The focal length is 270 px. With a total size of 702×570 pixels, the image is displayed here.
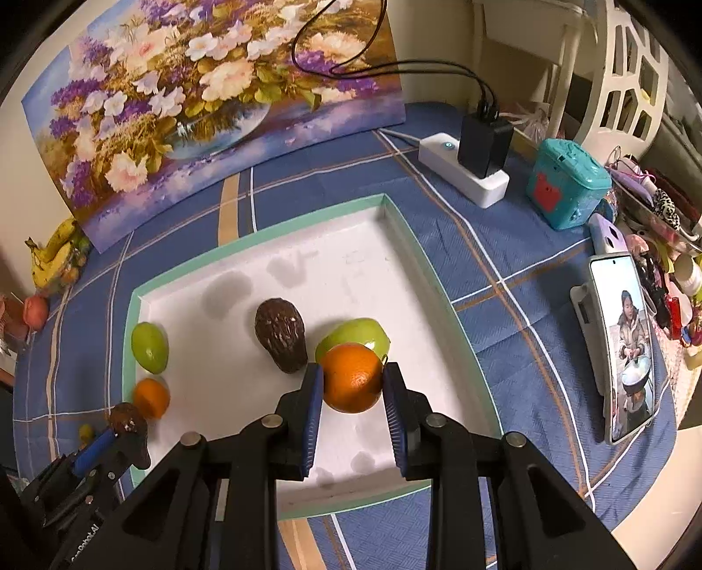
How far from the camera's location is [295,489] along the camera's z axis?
0.521 ft

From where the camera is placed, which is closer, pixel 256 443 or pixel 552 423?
pixel 256 443

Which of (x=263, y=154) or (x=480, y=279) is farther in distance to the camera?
(x=263, y=154)

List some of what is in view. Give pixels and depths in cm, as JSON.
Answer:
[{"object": "dark avocado", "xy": [281, 334], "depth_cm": 18.6}, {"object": "green fruit", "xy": [356, 333], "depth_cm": 17.0}]

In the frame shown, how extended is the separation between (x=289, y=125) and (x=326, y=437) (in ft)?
1.258

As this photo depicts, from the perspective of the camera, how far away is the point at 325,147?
0.346 metres

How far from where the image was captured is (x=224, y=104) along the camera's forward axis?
0.265m

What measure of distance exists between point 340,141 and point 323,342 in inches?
12.32

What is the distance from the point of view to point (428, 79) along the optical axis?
0.368 meters

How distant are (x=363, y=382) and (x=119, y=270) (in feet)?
1.330

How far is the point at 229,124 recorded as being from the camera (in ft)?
0.947

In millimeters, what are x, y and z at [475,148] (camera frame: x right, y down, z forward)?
(127, -154, 219)

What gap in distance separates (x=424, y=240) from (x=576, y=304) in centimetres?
16.8

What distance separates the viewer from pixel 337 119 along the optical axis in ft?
1.083

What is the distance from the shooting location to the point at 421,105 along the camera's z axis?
0.398 meters

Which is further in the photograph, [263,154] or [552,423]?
[263,154]

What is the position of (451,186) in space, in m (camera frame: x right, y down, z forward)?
(0.119, -0.134, 0.280)

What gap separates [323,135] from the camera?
13.55 inches
